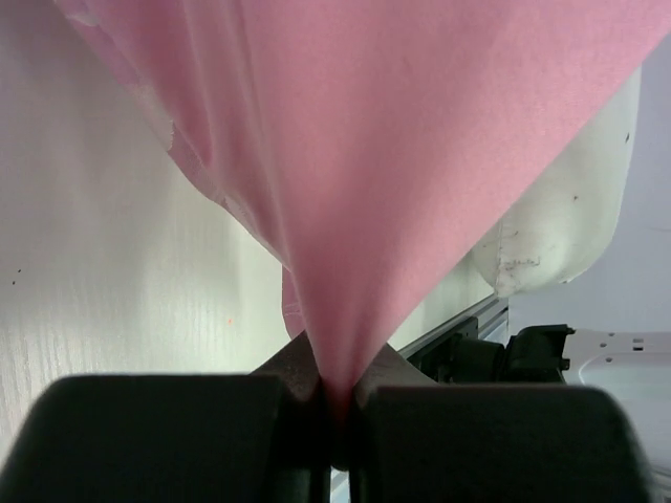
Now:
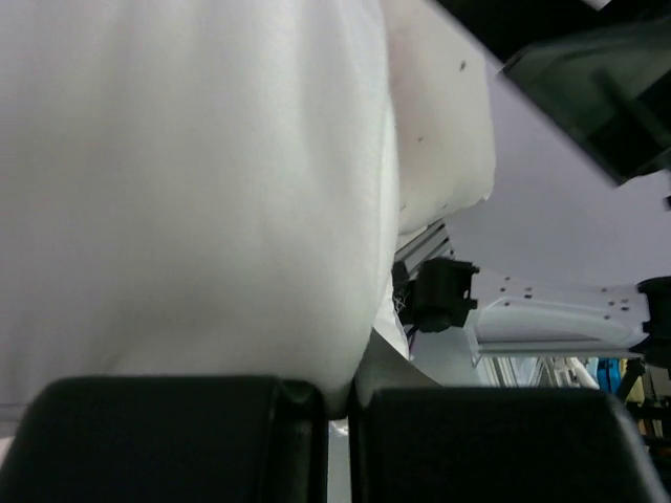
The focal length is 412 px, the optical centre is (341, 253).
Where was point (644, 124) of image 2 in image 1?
out of view
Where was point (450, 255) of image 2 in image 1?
[506, 327]
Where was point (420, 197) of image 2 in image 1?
[555, 259]
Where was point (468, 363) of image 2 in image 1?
hidden
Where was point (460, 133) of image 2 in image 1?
[605, 206]
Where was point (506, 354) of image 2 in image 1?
hidden
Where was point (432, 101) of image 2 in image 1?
[596, 162]
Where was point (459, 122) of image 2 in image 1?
[609, 194]
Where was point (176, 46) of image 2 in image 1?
out of view
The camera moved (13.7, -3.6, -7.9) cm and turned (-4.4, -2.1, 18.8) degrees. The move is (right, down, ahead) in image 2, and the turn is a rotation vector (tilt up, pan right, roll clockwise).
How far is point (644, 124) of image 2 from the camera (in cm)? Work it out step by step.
Same point in image 1: out of view, so can't triangulate
Depth by eye ~ 16.8 cm
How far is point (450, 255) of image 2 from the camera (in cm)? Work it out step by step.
Same point in image 1: (506, 327)
Lens distortion: small
With the camera's turn undone = (506, 327) rotated by (4.4, 2.1, -18.8) degrees = (533, 236)
Parallax in x = 533 - 450 = 83 px
Pixels from centre = 533 - 341 = 192 px
Depth = (focal length * move right - pixels from centre * move ahead) / parallax = (412 * 13.7 - 192 * (-7.9)) / 83 = (5644.4 - (-1516.8)) / 83 = 7161.2 / 83 = 86.3 cm
